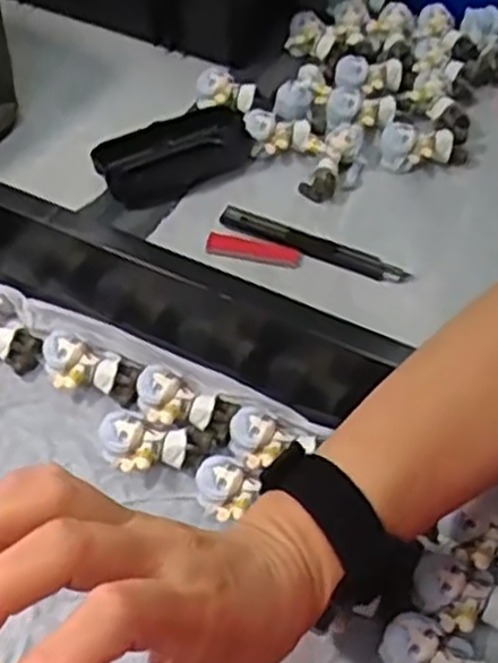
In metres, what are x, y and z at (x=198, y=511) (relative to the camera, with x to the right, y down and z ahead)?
(-0.028, 0.102, 0.451)

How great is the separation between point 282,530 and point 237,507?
0.12 meters

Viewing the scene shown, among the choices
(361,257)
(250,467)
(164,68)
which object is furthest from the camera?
(164,68)

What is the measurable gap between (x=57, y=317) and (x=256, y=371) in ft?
0.45

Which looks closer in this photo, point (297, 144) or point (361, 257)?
point (361, 257)

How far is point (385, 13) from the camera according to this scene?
642 millimetres

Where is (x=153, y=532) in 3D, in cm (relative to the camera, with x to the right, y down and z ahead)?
(-3.0, 6.4, 25.3)

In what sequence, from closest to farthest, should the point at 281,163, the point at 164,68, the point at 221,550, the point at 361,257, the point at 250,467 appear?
the point at 221,550, the point at 250,467, the point at 361,257, the point at 281,163, the point at 164,68

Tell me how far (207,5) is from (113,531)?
50.2 cm

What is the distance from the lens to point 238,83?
63.7 centimetres

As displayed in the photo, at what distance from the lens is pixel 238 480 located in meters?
0.44

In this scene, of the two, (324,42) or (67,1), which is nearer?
(324,42)

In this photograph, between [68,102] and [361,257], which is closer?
[361,257]

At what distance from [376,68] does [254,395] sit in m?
0.28

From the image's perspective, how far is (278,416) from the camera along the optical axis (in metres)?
0.48

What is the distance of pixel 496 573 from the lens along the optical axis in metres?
0.41

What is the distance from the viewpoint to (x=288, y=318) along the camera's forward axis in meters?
0.43

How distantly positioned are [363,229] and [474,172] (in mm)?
93

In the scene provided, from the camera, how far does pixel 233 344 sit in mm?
500

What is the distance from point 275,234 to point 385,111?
126 mm

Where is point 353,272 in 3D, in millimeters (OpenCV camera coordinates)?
(70, -38, 554)

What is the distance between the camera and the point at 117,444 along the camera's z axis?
458 millimetres

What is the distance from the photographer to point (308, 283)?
22.13 inches
